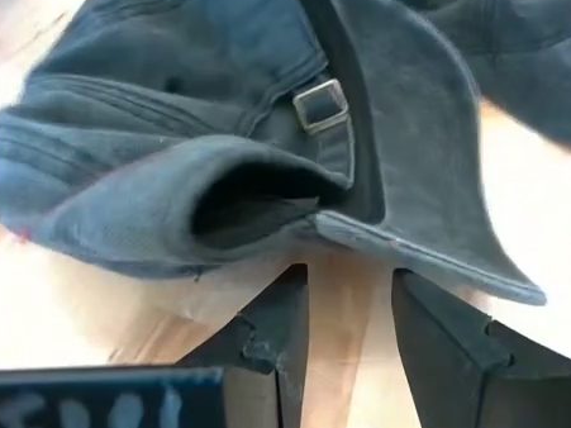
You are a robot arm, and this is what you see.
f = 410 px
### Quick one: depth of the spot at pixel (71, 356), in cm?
14

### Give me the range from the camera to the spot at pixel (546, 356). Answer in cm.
6

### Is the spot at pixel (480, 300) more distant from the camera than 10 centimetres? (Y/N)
Y.

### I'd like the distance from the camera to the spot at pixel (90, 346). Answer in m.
0.14

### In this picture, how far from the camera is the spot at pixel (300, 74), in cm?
19

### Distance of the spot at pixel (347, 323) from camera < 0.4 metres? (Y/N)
Y.

